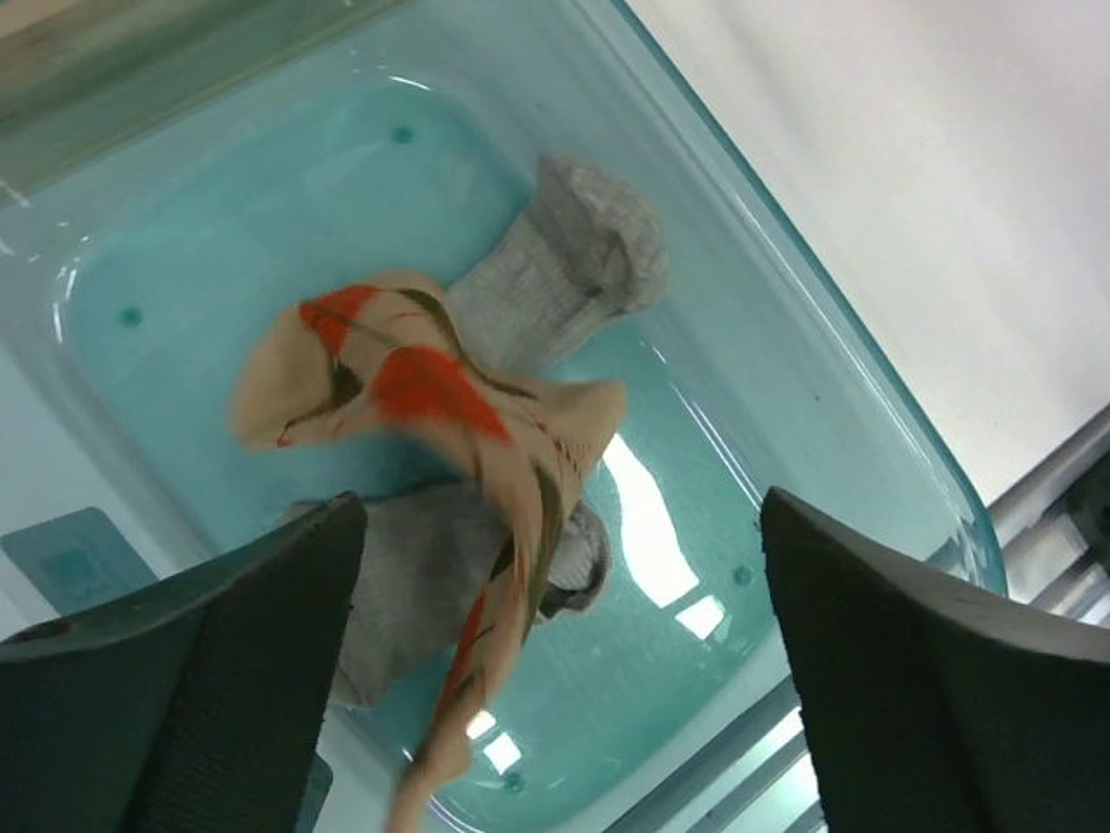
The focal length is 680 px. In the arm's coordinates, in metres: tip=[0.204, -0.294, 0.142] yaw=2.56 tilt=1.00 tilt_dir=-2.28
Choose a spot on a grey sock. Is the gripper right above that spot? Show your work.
Grey sock: pixel (434, 538)
Going straight down, the gripper lands at: (497, 498)
Offset right in the image ≈ -0.025 m
Offset up in the image ≈ -0.015 m
Image right, in the arm's axes = (cos(yaw), sin(yaw)) = (cos(2.56), sin(2.56)) = (-0.836, 0.549)
Image up, in the arm's axes = (-sin(yaw), cos(yaw)) = (-0.549, -0.836)
Move = offset right × image right + offset up × image up = -0.025 × (-0.836, 0.549) + (-0.015) × (-0.549, -0.836) = (0.029, -0.001) m
Target = tip + move = (0.204, -0.294) + (0.029, -0.001) = (0.233, -0.295) m
Distance to move = √(0.029² + (-0.001)²) = 0.029 m
Lined up (within 0.02 m)? 0.029 ≥ 0.02, so no
